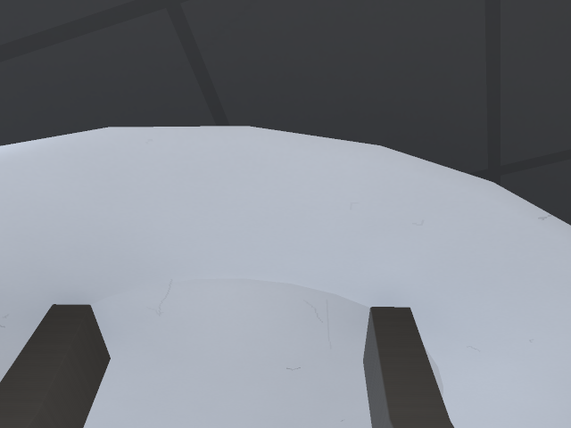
The surface at (544,130) lies at a distance from the surface at (333,50) of about 4.7 cm.
The camera depth at the surface at (312,287) is 11.4 cm.
The depth of the surface at (382,11) is 7.8 cm.
The surface at (333,50) sits 8.2 cm from the camera.
The photo places the surface at (454,34) at a depth of 8.1 cm.
